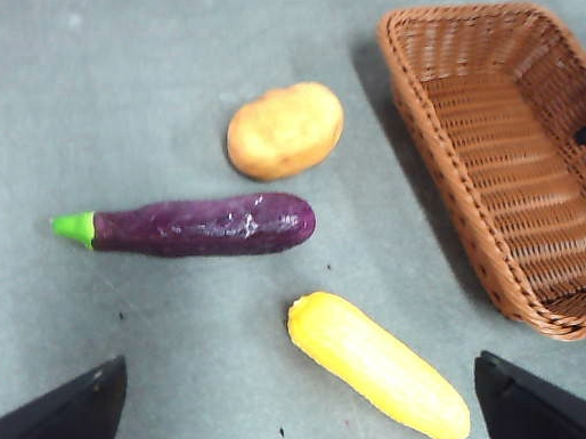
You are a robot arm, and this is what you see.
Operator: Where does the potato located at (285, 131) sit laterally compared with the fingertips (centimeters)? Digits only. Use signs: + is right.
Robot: -1.2
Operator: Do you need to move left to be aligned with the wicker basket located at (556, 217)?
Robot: no
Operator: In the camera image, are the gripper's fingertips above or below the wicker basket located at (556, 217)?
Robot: below
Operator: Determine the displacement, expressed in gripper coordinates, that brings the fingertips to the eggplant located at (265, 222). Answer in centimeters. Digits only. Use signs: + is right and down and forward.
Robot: -2.5, 2.1, 21.7
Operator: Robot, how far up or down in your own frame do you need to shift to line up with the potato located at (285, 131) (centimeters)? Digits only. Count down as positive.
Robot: -3.3
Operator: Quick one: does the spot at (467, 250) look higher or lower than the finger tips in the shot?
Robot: higher
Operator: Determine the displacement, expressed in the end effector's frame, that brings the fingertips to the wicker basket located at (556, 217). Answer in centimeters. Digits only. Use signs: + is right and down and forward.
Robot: 21.8, 4.5, 31.9
